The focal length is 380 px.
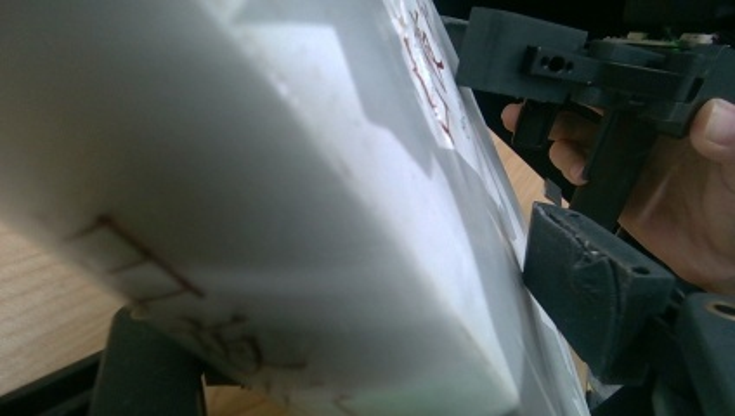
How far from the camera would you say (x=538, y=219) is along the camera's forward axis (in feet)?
0.31

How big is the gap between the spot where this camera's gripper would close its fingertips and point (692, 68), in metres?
0.10

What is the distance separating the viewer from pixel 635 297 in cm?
6.9

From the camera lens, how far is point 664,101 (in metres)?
0.12

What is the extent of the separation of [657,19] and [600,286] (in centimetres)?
15.9

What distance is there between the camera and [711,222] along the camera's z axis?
0.535 feet

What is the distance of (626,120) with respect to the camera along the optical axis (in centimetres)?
15.1

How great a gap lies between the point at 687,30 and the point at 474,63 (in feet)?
0.37

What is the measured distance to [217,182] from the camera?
1.60 inches

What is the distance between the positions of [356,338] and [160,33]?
0.04 meters

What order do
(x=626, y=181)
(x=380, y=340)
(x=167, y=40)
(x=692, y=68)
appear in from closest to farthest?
(x=167, y=40) → (x=380, y=340) → (x=692, y=68) → (x=626, y=181)

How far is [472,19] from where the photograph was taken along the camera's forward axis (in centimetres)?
11.4

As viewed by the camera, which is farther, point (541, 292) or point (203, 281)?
point (541, 292)

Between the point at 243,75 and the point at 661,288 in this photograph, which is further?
the point at 661,288

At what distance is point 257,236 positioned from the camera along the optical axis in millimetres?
45

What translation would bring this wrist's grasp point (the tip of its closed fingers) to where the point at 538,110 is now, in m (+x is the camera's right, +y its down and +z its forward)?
(0.063, -0.050, 0.047)

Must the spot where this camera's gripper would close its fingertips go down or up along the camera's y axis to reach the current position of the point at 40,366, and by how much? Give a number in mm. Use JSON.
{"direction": "down", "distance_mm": 35}

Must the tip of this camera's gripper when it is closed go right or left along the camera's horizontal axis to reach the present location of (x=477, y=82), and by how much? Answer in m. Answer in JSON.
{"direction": "right", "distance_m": 0.026}

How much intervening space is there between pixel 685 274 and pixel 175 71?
230 millimetres

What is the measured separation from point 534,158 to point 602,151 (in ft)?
1.04

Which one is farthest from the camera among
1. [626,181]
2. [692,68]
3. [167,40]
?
[626,181]

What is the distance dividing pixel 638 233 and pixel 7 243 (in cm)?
25.3

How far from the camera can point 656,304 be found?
70 millimetres

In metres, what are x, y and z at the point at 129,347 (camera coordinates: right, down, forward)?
(-0.039, 0.023, 0.061)

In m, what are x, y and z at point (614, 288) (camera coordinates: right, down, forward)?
(0.047, 0.015, 0.072)

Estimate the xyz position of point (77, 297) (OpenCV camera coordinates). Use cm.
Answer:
(-8.9, 2.7, 11.4)
